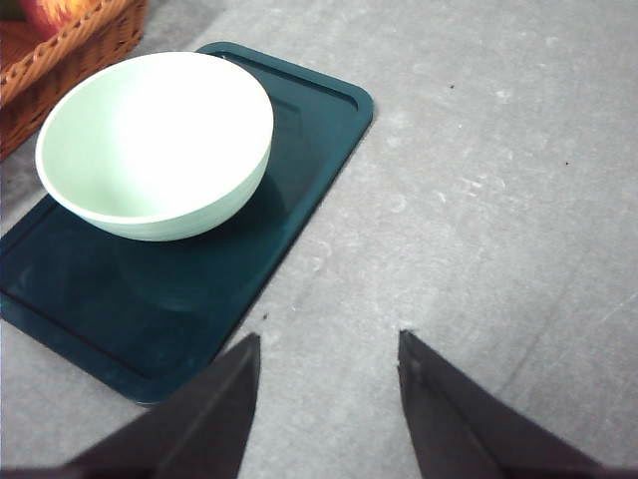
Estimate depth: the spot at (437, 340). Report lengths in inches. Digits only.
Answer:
10.2
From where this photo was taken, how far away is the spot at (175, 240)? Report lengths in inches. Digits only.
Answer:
11.4
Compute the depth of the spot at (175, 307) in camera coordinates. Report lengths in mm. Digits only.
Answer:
265
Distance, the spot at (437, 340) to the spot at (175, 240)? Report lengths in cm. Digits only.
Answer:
17.2
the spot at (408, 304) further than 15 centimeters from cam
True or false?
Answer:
true
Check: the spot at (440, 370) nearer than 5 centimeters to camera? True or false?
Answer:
false
